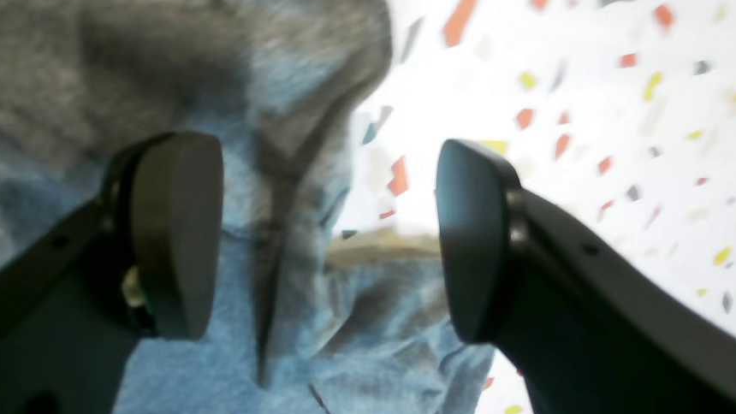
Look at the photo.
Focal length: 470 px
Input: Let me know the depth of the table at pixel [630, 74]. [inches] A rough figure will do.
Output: 8
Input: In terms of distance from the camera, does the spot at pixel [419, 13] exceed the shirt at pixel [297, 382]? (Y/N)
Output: N.
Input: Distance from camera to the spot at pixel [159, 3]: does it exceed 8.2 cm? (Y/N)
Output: Y.
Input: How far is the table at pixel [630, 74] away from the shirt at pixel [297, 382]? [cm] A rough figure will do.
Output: 18
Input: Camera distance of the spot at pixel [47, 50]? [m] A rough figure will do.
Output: 0.12
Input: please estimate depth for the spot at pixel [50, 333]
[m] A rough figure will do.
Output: 0.06
